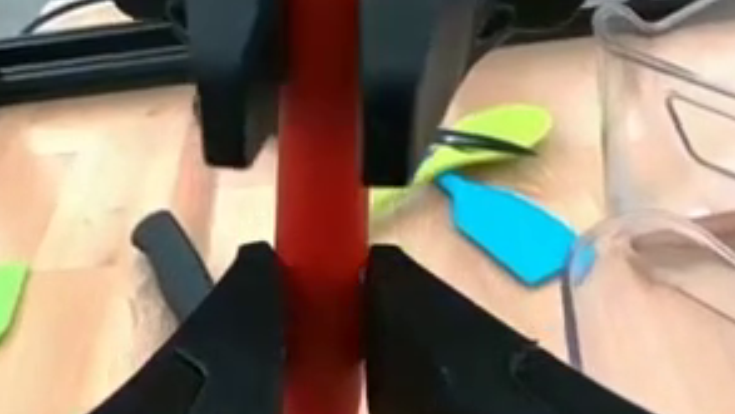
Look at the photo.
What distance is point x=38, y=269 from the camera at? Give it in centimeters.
39.5
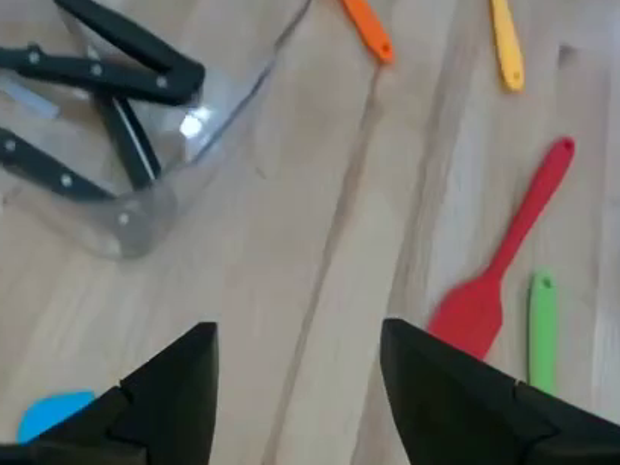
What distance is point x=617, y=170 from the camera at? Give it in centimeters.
39.0
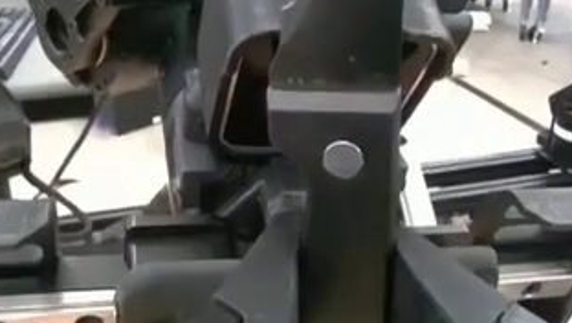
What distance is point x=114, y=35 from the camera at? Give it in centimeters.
23.2
